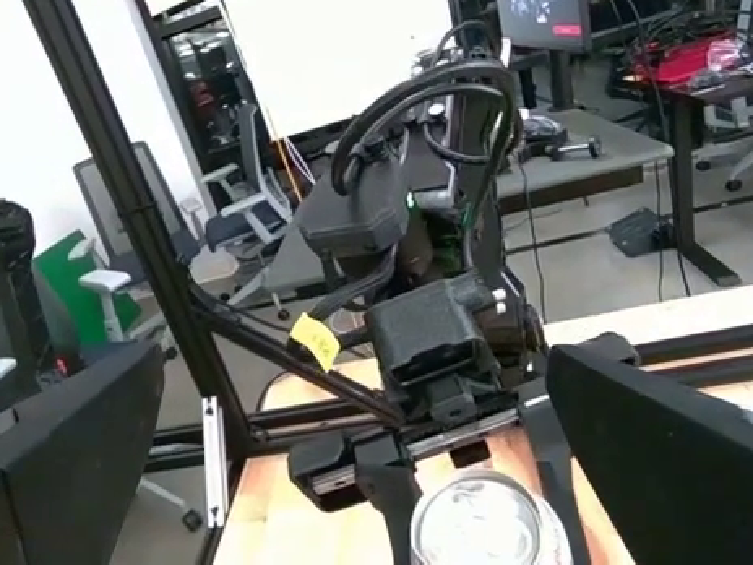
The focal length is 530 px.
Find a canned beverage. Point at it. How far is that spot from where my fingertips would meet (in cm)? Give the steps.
Where the fingertips would meet: pixel (369, 362), depth ≈ 10.9 cm
Canned beverage: pixel (487, 523), depth ≈ 21.9 cm
Forward = object depth − fingertip depth = 21.9 − 10.9 = 11.0 cm
Right of the fingertips ≈ 6.0 cm
Down from the fingertips ≈ 8.7 cm
Total distance = √(forward² + right² + down²) = √(11.0² + 6.0² + 8.7²) = 15.3 cm
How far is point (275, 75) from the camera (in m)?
3.088
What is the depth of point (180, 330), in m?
0.632
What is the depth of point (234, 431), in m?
0.697
